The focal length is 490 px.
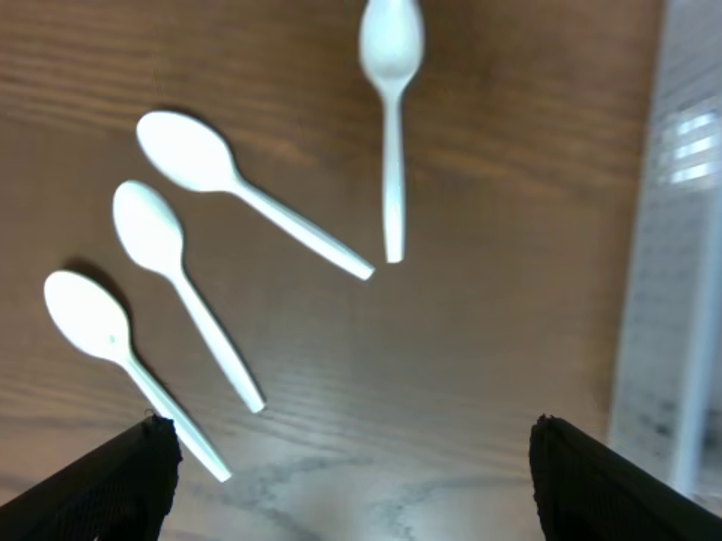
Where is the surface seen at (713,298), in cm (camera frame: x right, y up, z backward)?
(22.2, -1.8, -31.1)

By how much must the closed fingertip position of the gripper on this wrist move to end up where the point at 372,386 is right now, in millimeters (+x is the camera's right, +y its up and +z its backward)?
(10, -41, -218)

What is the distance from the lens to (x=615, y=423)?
0.308m

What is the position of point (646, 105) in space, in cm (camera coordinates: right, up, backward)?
(17.9, 10.4, -31.0)

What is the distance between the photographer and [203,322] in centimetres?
31.0

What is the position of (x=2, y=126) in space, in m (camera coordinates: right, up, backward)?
(-0.233, 0.093, -0.308)

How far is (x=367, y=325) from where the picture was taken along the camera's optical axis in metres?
0.312

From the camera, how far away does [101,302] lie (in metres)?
0.301

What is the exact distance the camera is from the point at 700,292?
31.0cm

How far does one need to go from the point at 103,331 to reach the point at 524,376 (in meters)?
0.269

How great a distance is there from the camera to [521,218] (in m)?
0.311

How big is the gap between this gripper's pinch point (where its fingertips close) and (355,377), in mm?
221

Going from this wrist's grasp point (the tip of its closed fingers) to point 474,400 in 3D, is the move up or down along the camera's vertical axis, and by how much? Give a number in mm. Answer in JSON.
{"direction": "down", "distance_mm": 49}

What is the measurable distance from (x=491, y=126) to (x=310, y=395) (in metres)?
0.206

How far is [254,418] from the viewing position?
0.313 meters

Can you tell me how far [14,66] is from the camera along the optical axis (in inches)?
12.08

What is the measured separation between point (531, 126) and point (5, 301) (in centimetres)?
35.7

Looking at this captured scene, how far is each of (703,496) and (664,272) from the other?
147mm

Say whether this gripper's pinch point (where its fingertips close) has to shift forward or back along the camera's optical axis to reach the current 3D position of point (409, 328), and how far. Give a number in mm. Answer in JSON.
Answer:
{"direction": "forward", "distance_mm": 217}

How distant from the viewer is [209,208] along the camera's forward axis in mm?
310

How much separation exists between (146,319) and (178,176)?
0.094m

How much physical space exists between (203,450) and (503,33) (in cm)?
32.7
